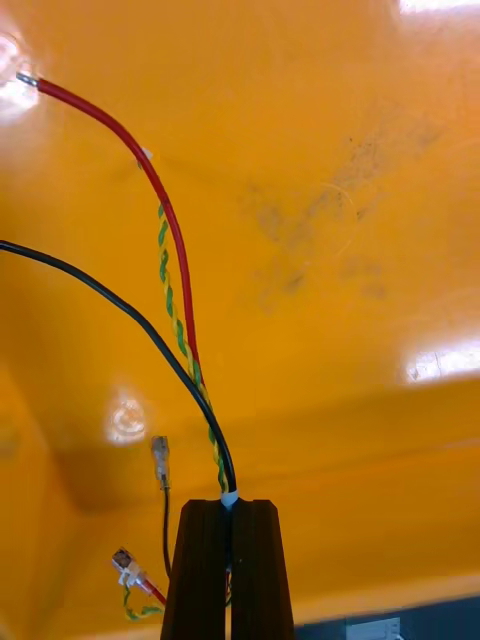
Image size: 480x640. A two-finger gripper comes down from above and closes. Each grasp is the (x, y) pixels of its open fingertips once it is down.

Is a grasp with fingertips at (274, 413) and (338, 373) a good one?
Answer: No

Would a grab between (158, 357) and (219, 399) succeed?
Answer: Yes

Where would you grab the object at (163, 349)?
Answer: [[166, 396], [226, 351]]

